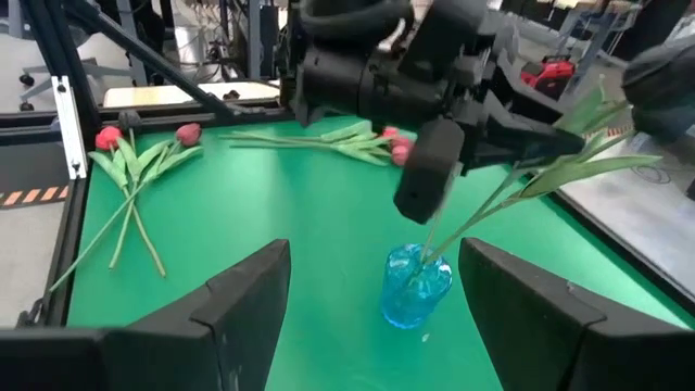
Viewing the camera frame correctly, on which side of the gripper is the blue vase, right or left?
Right.
Is the blue vase inside a full-height crop that spans from the image's left edge to the gripper?
No.
